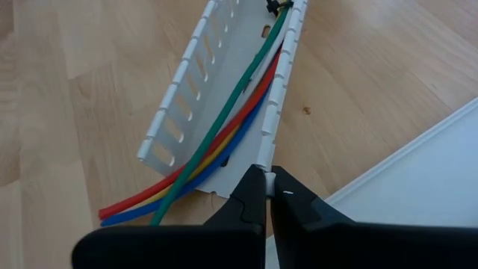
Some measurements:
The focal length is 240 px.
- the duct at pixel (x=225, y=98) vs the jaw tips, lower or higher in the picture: higher
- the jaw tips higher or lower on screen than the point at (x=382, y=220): higher
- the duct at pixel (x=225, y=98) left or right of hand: left
